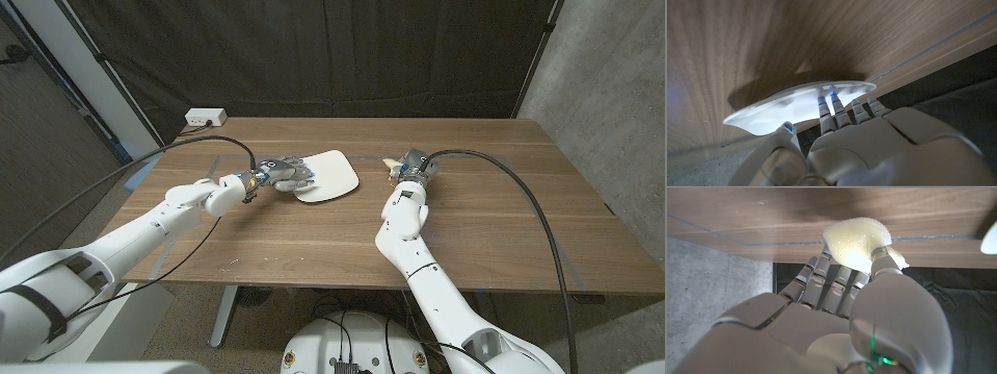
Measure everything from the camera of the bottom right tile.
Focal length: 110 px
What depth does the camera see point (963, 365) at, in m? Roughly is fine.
approx. 0.40 m
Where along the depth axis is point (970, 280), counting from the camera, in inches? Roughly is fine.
approx. 16 in
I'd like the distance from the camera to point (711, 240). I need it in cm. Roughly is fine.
approx. 35 cm
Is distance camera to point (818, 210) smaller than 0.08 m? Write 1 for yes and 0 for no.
0
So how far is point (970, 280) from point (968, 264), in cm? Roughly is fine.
approx. 8 cm
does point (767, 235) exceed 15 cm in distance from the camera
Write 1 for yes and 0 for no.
1
